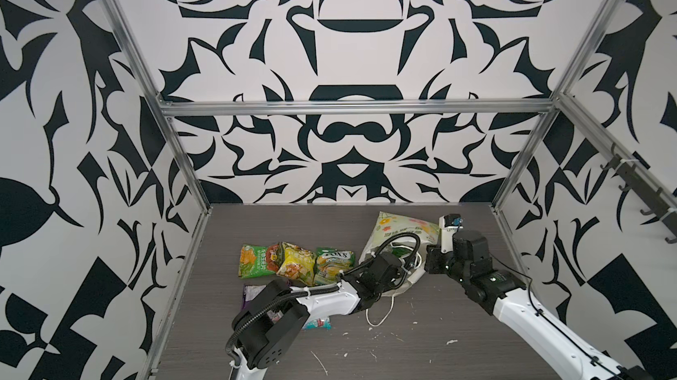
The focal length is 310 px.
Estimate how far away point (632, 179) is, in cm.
66.6
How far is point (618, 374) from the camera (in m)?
0.419
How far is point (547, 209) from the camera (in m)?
0.992
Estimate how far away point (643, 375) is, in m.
0.414
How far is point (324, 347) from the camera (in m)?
0.886
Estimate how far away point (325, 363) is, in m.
0.851
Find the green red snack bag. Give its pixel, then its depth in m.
(256, 261), 1.024 m
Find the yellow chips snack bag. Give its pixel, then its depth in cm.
(298, 263), 97.8 cm
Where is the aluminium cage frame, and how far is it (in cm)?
(599, 138), 76.6 cm
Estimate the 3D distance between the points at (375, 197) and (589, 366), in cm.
92.1
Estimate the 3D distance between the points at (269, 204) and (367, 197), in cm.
39.9
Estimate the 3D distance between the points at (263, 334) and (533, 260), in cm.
97.0
